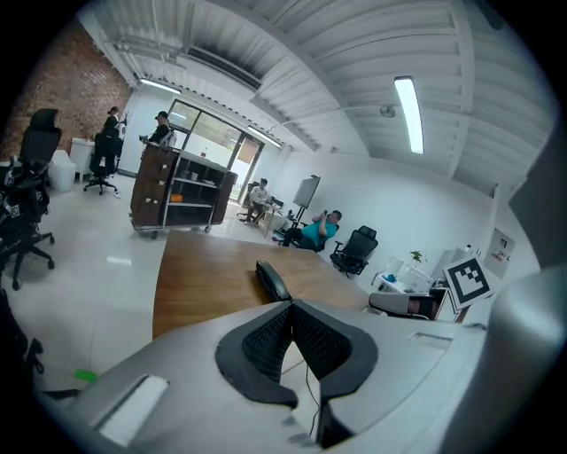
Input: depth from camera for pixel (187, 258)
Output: Its depth is about 14.5 in.
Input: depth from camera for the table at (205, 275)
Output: Its depth is about 13.6 in.
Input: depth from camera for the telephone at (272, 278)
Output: Its depth is about 15.7 in.
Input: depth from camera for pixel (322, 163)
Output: Its depth is about 124.8 in.
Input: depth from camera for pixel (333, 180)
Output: Its depth is about 112.0 in.
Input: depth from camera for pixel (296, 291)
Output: Its depth is about 18.6 in.
